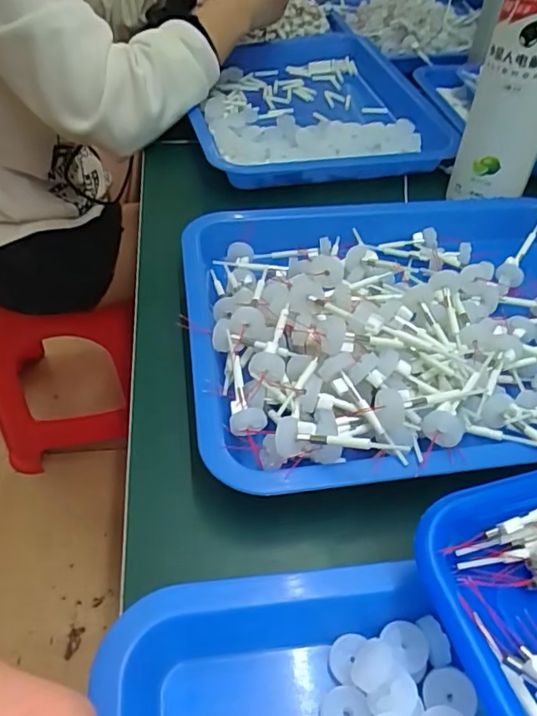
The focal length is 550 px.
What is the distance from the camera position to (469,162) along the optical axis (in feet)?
1.601

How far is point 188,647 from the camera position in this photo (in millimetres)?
240

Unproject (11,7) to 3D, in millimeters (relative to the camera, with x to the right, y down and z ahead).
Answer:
(-237, -322, 518)

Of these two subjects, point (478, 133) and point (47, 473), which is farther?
point (47, 473)

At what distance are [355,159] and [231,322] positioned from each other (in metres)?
0.276

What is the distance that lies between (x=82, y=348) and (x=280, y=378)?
3.885ft

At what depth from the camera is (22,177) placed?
0.757 m

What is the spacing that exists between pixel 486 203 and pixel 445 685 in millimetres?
387

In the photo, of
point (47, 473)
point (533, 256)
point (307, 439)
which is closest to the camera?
point (307, 439)

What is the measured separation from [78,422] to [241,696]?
3.117ft

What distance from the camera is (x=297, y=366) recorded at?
0.329m

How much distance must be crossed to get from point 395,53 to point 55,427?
2.929 ft

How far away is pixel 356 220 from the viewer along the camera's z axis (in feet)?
1.505

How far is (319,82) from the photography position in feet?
2.377

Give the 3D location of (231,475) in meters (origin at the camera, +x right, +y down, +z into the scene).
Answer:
(-0.019, 0.061, 0.283)

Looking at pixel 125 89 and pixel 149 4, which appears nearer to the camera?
pixel 125 89

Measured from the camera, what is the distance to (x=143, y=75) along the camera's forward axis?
0.551m

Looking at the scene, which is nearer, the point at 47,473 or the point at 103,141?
the point at 103,141

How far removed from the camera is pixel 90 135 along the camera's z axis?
568mm

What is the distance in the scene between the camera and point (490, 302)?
1.304 ft

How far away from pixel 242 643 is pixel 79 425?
3.090 ft

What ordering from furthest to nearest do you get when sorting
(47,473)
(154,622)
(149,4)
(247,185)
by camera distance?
(47,473), (149,4), (247,185), (154,622)

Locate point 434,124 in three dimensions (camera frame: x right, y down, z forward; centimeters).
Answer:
(18.1, -25.3, 60.5)
